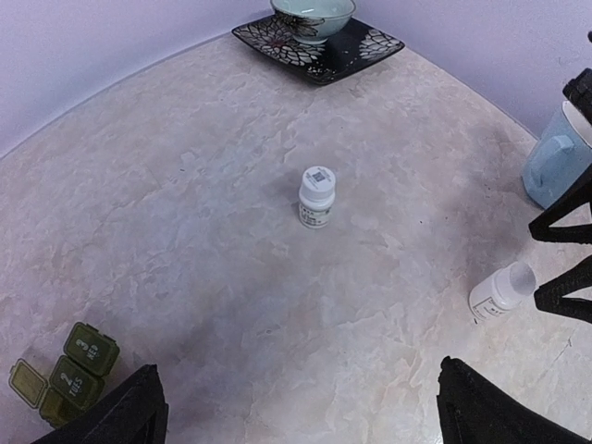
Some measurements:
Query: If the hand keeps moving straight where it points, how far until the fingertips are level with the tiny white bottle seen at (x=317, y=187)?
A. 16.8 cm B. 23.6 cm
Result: A. 16.8 cm
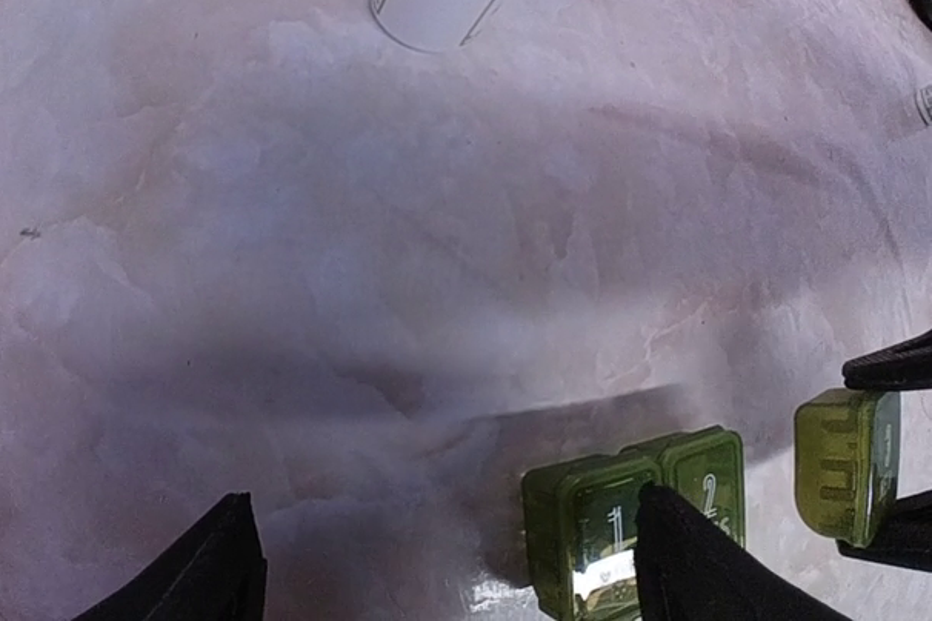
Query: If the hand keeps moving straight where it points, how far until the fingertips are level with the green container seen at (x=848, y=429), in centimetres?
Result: 1.0 cm
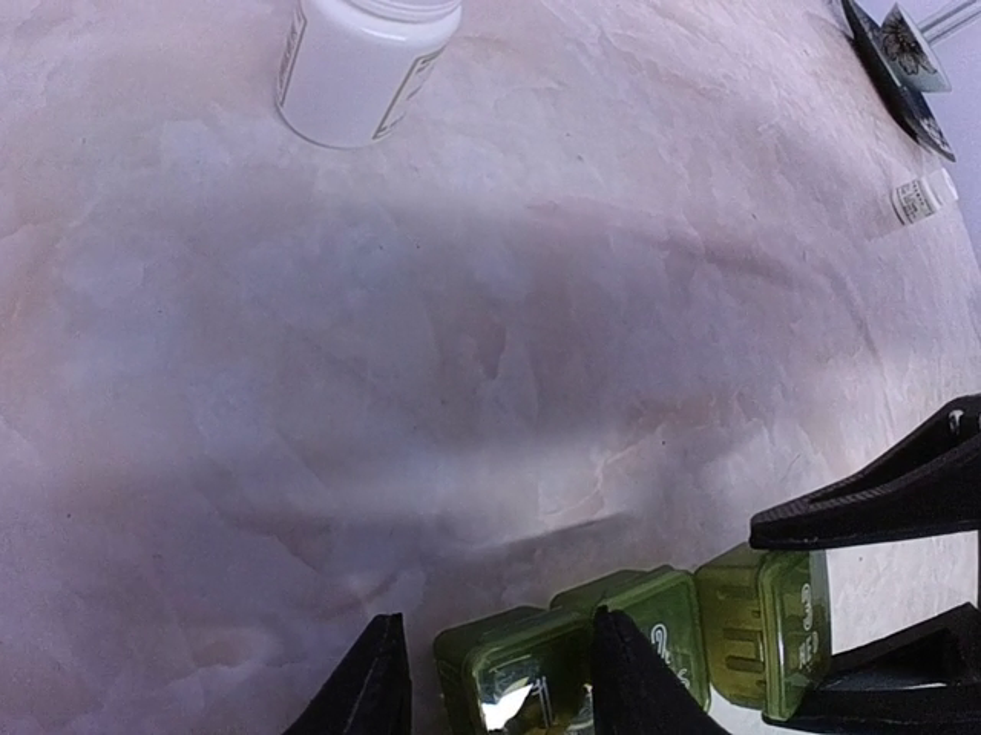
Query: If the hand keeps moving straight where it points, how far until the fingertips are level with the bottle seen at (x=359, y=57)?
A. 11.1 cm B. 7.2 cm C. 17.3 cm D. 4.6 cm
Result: D. 4.6 cm
